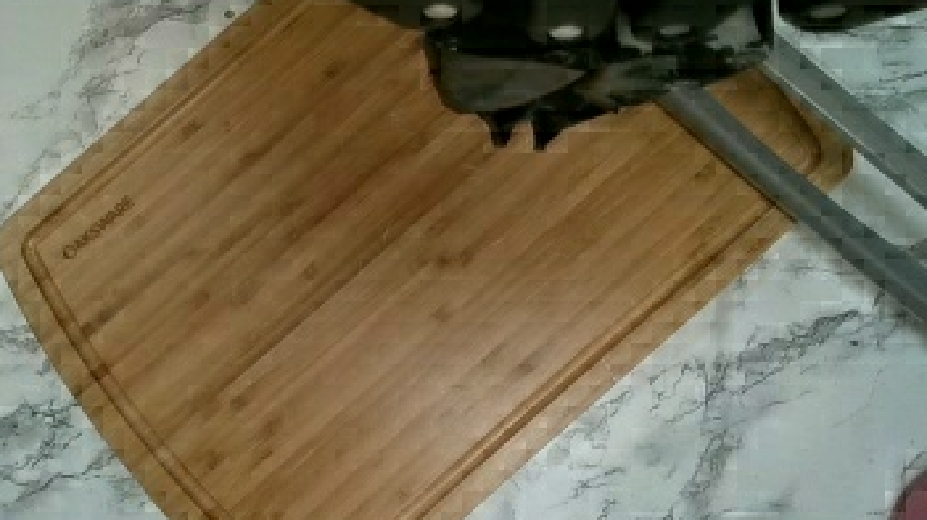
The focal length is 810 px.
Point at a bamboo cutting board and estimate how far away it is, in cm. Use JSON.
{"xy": [402, 320], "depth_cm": 44.6}
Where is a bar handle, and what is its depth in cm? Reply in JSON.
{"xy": [783, 188], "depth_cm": 41.9}
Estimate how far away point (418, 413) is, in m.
0.440
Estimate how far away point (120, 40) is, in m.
0.485
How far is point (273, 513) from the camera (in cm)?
44.1
